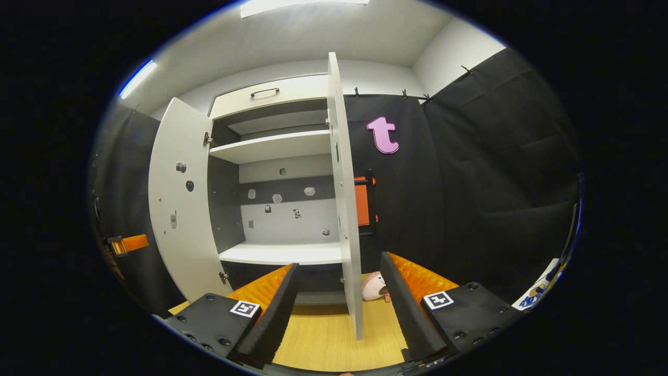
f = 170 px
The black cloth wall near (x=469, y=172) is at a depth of 74 centimeters.
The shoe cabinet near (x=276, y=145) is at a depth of 58 centimeters.
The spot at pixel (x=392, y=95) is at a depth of 103 centimeters.
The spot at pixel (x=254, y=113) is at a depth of 55 centimeters.
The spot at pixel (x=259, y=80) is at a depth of 130 centimeters.
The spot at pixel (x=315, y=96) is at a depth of 50 centimeters.
